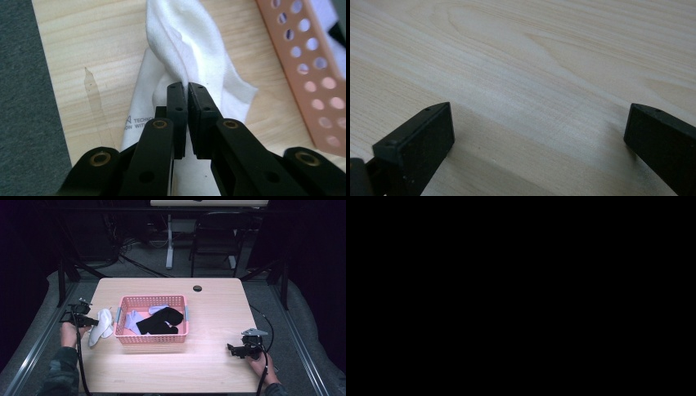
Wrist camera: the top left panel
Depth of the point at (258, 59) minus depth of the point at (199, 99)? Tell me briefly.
74 millimetres farther.
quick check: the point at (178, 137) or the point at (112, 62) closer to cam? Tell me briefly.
The point at (178, 137) sits closer.
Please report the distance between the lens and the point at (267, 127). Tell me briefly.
Somewhere near 159 millimetres.
